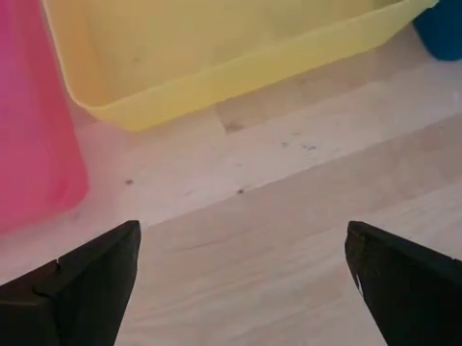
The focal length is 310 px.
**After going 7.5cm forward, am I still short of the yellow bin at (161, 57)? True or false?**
True.

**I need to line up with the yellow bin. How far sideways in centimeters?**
5.3 to the left

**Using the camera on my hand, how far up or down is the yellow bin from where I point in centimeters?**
6.1 up

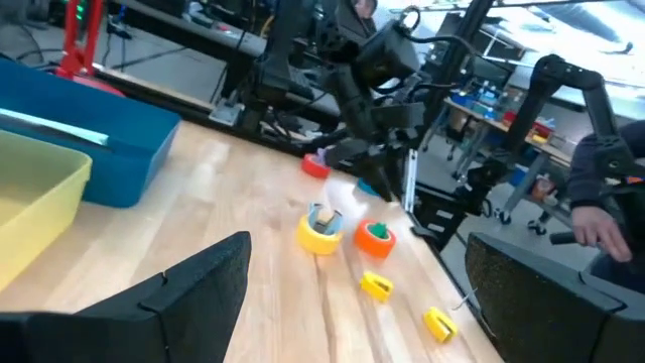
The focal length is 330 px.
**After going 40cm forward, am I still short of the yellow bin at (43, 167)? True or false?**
False.

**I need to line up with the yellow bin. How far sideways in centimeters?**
28.1 to the left

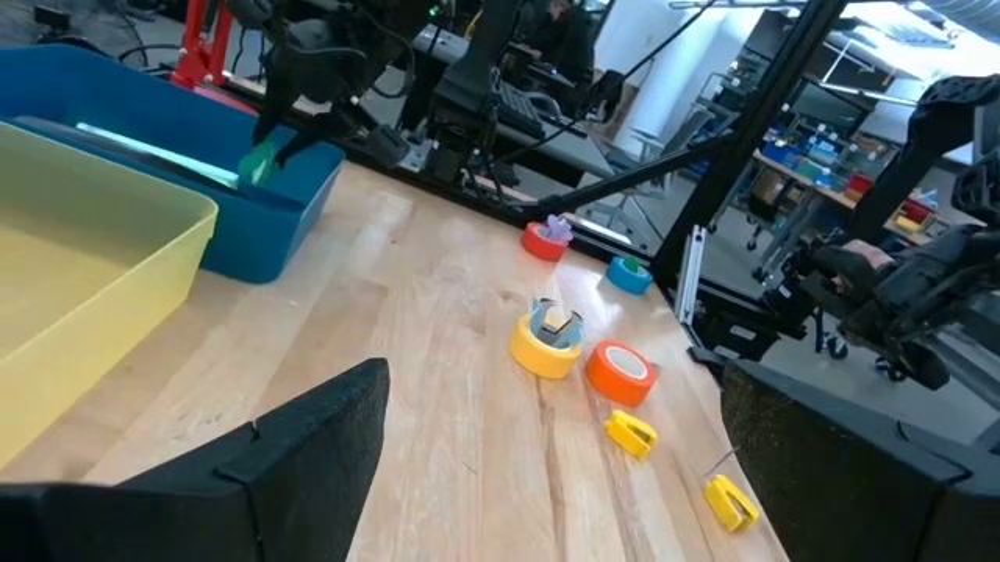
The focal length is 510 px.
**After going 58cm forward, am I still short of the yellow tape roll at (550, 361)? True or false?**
False.

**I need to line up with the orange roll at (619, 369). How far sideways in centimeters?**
9.1 to the right

